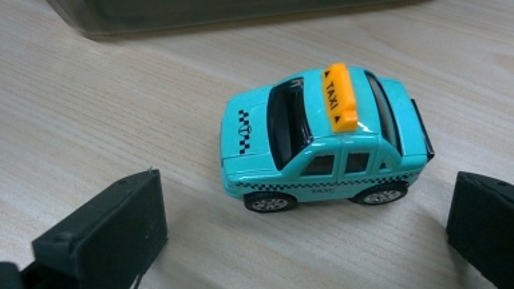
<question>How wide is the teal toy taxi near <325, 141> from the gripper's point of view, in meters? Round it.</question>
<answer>~0.04 m</answer>
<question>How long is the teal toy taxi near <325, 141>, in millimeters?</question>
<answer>~62 mm</answer>
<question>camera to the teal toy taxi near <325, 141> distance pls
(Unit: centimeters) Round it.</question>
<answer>~8 cm</answer>
